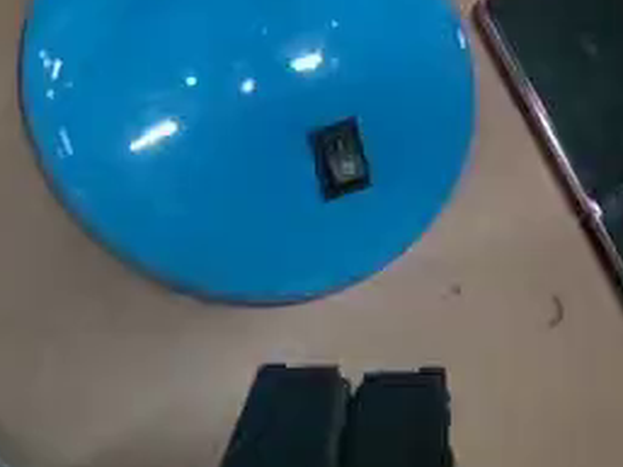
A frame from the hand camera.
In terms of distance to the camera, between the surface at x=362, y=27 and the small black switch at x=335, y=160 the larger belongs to the surface at x=362, y=27.
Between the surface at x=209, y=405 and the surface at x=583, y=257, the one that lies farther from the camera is the surface at x=583, y=257.
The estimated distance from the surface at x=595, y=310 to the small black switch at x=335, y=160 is 11.6 centimeters.
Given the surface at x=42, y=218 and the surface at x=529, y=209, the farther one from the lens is the surface at x=529, y=209.
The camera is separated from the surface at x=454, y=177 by 29.7 centimeters.
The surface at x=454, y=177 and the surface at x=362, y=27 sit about 5.7 centimeters from each other.
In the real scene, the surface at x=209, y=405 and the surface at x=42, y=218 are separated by 7.0 centimeters, point to point.
